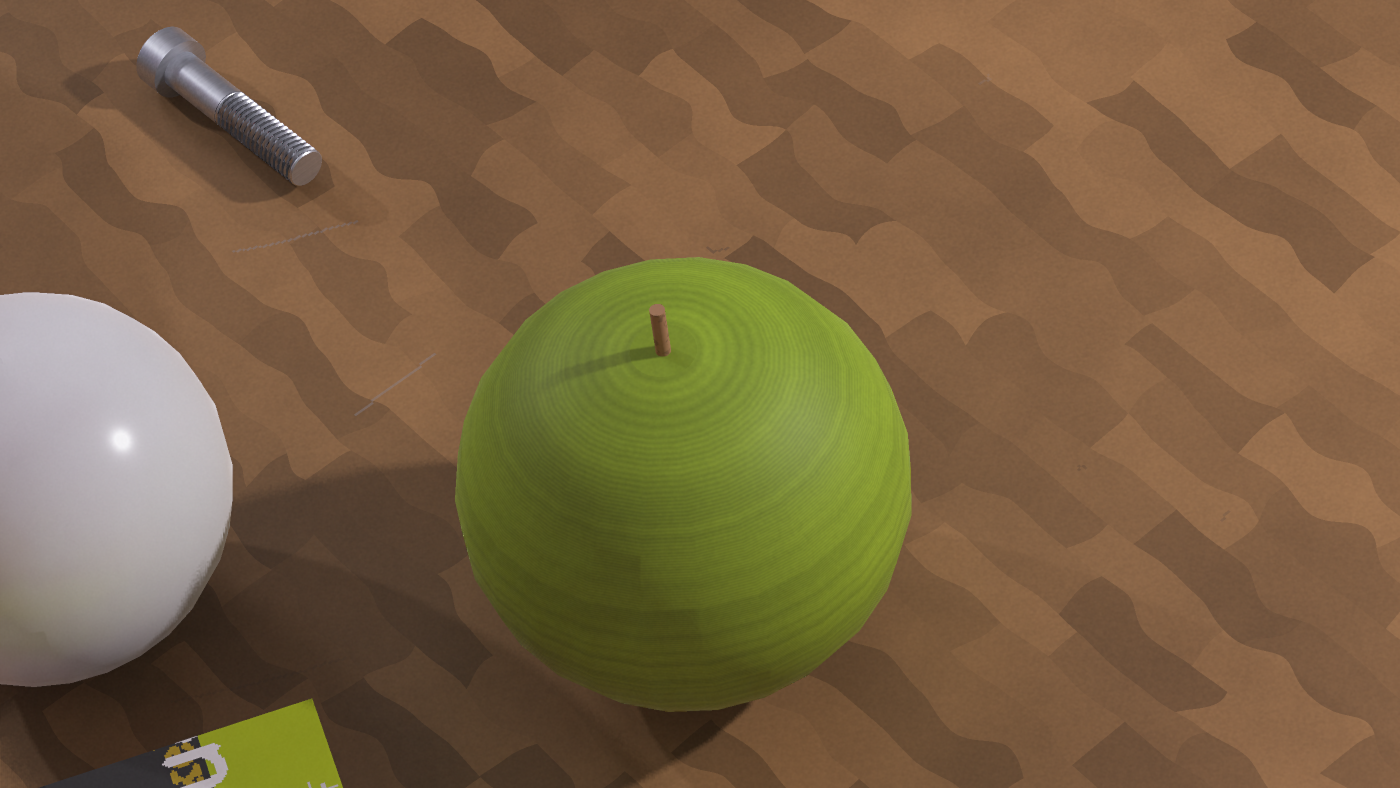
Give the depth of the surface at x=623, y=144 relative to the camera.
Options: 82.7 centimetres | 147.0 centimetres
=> 82.7 centimetres
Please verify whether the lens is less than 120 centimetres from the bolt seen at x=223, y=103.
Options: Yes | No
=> Yes
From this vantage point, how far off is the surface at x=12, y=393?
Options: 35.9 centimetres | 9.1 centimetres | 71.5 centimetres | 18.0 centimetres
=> 71.5 centimetres
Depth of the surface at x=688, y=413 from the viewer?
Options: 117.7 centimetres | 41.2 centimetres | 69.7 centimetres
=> 69.7 centimetres
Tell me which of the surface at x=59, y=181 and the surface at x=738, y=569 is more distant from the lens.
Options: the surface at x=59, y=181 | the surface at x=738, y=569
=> the surface at x=59, y=181
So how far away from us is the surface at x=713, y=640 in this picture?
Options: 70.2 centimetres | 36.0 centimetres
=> 70.2 centimetres
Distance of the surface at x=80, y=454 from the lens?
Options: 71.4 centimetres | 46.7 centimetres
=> 71.4 centimetres
